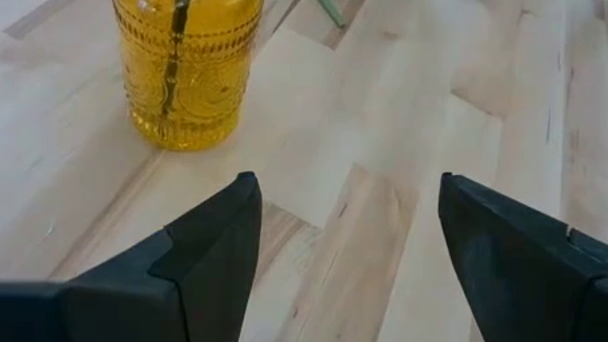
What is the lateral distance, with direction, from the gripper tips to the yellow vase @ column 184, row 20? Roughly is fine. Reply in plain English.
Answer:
That's 6 cm left.
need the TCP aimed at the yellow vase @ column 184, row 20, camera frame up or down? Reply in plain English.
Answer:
Up, in the camera frame.
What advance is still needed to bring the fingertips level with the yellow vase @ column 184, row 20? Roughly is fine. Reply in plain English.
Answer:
8 cm or so.
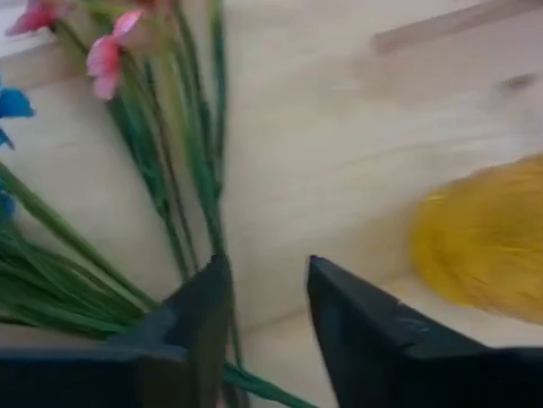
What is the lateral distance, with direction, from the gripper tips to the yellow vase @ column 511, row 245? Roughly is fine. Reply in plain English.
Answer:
That's 8 cm right.
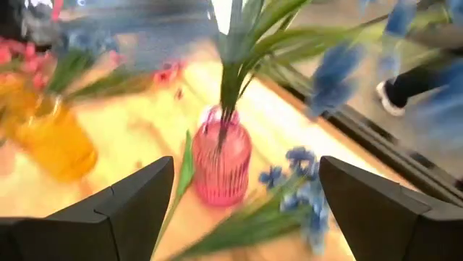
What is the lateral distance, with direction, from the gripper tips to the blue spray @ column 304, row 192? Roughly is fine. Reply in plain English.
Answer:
That's 7 cm right.
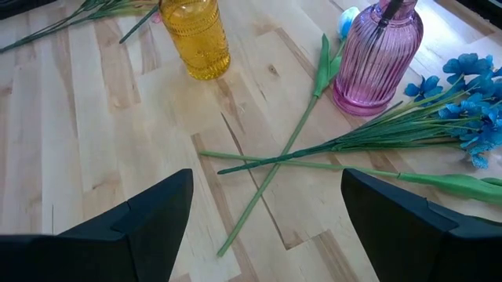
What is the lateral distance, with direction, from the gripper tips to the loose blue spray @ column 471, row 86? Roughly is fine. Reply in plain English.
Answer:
That's 21 cm right.
